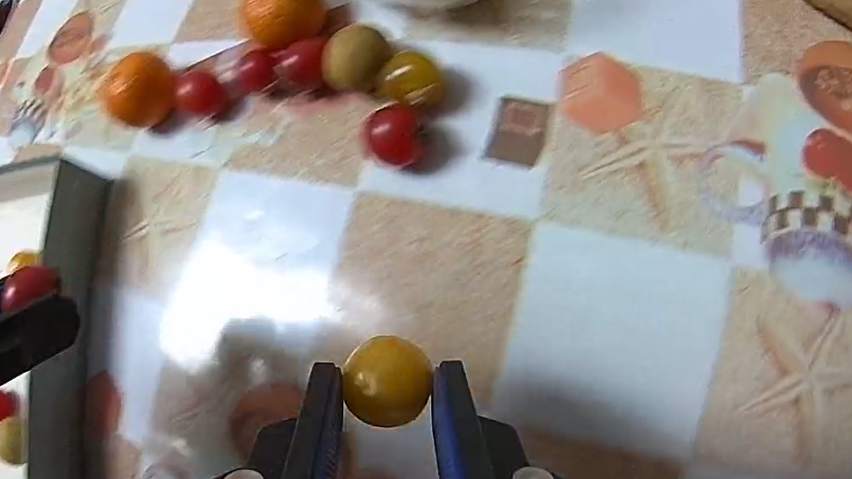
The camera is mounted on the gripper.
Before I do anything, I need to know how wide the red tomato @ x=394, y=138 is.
Around 2.0 centimetres
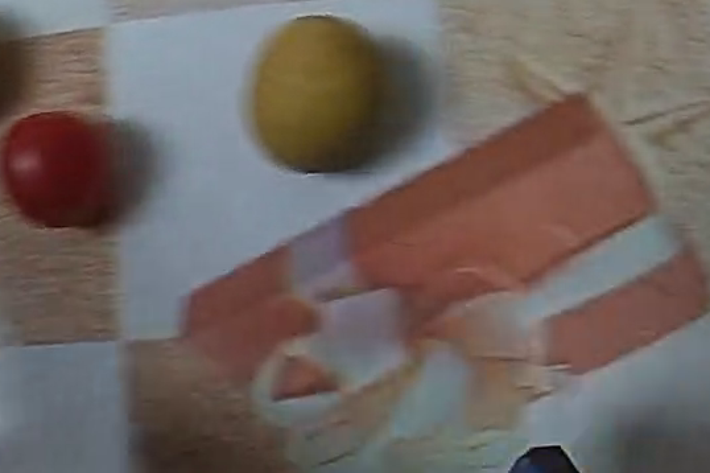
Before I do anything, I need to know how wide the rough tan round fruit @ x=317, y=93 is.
Around 2.2 centimetres
